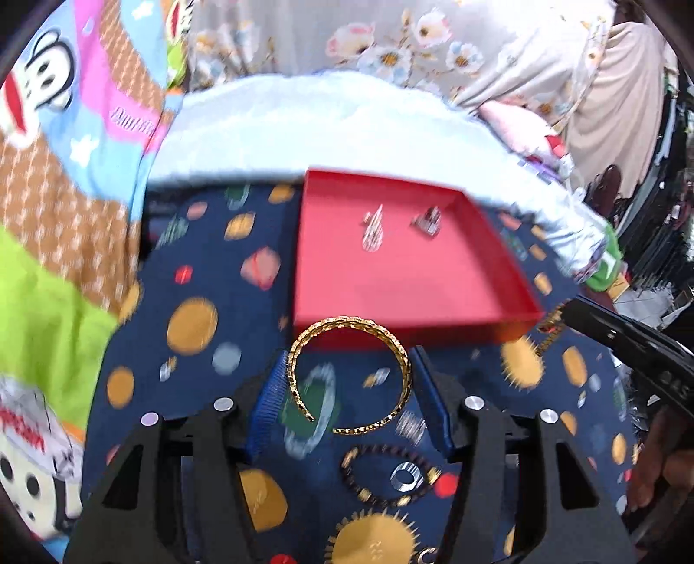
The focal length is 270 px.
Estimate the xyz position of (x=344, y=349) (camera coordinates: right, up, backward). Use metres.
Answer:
(-0.003, -0.057, -0.221)

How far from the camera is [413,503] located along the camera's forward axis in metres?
0.145

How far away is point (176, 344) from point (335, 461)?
0.166 metres

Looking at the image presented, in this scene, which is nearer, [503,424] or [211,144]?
[503,424]

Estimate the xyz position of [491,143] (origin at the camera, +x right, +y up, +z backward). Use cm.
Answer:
(52.2, 50.3, -77.0)

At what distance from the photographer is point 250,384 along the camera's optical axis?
91 millimetres

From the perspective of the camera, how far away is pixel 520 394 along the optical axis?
0.214 metres

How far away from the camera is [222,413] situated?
72 millimetres

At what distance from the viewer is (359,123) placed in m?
0.542

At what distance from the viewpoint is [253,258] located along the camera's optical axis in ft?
0.909

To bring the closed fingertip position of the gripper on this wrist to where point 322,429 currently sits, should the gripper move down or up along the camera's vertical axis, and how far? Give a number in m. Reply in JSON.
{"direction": "down", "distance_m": 0.075}

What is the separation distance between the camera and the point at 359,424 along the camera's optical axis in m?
0.185

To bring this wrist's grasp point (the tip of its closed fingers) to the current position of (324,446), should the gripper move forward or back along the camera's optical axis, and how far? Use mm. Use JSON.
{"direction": "forward", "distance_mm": 39}

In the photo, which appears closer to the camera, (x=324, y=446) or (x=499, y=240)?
(x=324, y=446)

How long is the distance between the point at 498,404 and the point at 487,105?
119.7cm

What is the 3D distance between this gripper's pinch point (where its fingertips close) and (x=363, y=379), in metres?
0.091

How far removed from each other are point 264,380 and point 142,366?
0.175m

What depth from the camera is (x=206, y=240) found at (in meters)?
0.287

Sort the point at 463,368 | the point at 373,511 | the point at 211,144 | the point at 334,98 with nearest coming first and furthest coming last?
the point at 373,511
the point at 463,368
the point at 211,144
the point at 334,98

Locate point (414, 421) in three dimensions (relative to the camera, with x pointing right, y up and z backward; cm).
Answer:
(5.5, -11.3, -19.1)

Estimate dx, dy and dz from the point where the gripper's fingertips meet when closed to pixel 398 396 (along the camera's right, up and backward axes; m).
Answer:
(0.042, -0.059, -0.072)

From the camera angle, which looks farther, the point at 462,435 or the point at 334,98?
the point at 334,98

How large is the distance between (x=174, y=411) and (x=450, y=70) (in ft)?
4.322

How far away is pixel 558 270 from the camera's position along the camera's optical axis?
370 millimetres

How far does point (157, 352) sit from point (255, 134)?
0.399 m

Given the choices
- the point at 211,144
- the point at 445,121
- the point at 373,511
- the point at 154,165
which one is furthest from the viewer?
the point at 445,121

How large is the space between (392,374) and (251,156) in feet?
1.177
